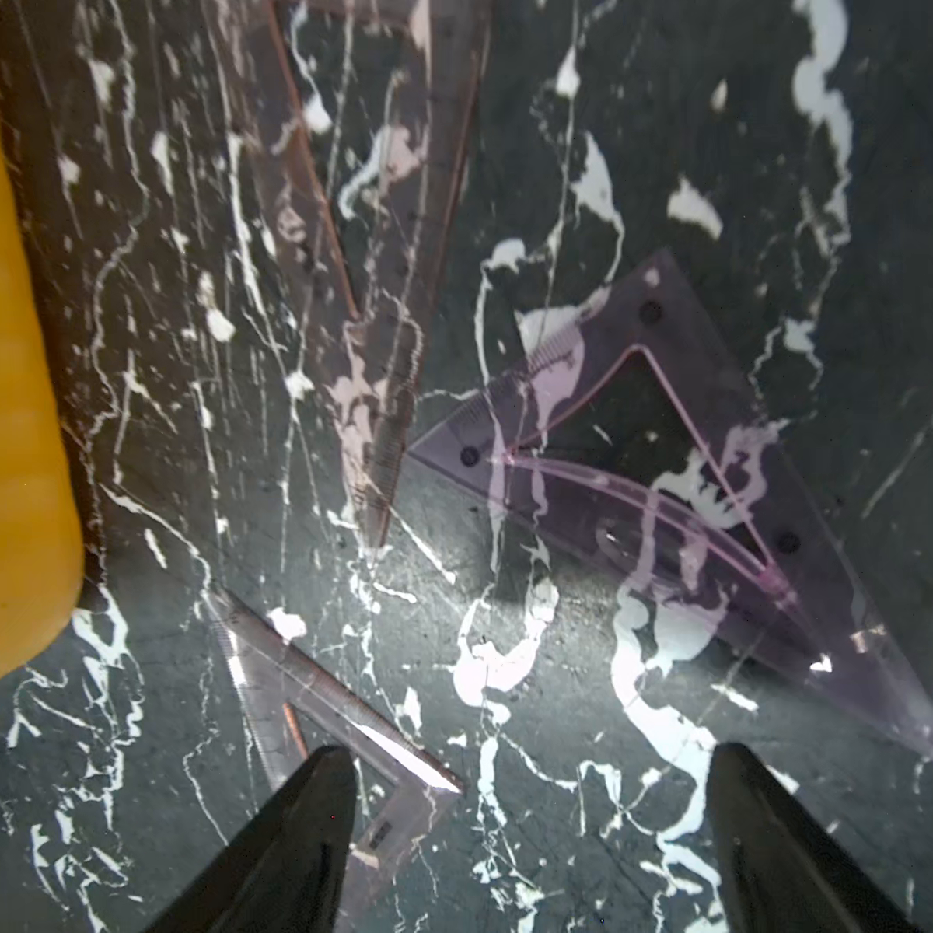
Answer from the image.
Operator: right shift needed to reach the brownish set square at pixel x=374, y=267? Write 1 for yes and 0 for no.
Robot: 0
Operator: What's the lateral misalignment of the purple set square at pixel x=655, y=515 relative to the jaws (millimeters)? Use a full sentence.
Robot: Measured sideways from the fingers, the position of the purple set square at pixel x=655, y=515 is 25mm right.
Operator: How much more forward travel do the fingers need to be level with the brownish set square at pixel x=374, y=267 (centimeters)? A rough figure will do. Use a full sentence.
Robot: Looking down the gripper's axis, the fingertips are behind the brownish set square at pixel x=374, y=267 by 5cm.
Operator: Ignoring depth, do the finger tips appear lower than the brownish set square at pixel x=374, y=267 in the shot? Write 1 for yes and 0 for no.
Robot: 1.
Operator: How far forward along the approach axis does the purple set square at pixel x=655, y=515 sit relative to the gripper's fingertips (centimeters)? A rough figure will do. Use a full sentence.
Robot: Projected onto the approach axis, the distance from the fingertips to the purple set square at pixel x=655, y=515 comes to 3cm.
